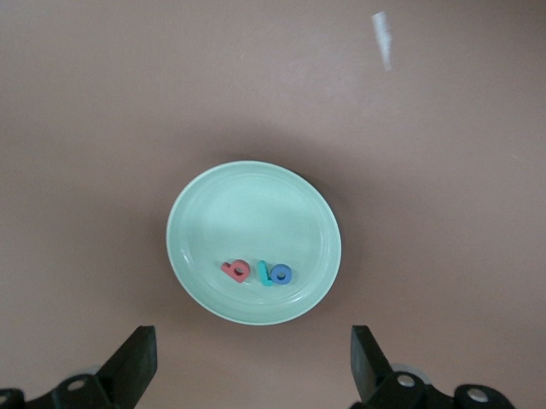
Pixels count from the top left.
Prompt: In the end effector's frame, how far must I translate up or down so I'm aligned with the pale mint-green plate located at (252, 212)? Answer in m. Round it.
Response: 0.04 m up

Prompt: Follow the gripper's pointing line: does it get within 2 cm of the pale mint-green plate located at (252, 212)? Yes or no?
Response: no

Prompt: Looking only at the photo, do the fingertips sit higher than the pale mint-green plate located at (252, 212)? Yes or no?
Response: no

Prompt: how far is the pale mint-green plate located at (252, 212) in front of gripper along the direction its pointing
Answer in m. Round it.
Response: 0.22 m

